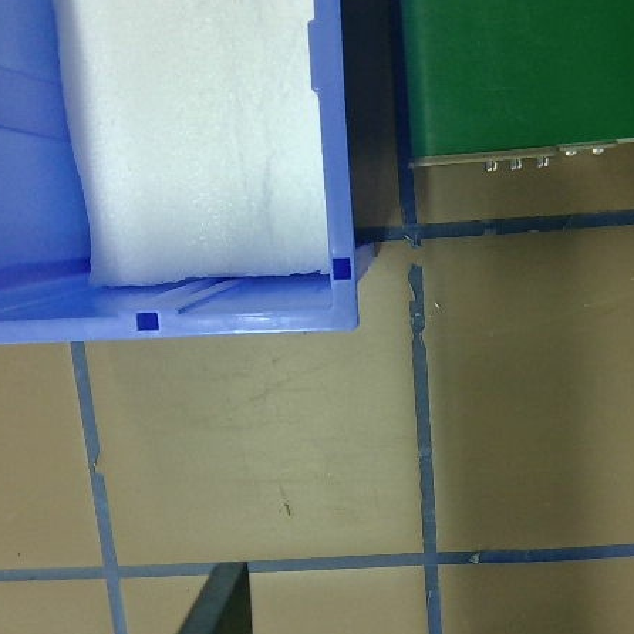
Find the gripper displacement, left-right and up-down in the camera view, that aligns it with the blue bin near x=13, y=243. Report lengths in m.
=> 0.220 m left, then 0.086 m up
How far in the gripper's pointing direction does the blue bin lie beyond the fingertips in m?
=> 0.204 m
